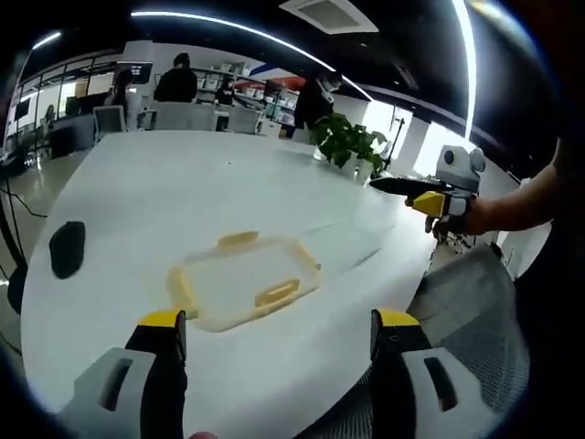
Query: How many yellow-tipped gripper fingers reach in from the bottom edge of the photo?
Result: Two
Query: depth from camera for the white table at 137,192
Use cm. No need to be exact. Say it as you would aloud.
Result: thirty-one centimetres
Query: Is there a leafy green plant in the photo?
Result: Yes, there is a leafy green plant toward the right.
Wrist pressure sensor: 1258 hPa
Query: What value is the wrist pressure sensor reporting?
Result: 1258 hPa
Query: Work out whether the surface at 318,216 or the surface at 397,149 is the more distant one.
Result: the surface at 397,149
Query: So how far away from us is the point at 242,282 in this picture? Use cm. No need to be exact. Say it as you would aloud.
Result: twenty-three centimetres
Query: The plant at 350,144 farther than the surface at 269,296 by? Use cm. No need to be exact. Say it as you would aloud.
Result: sixty centimetres
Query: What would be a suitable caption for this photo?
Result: A wide-angle view from a gripper over a table in a busy office.
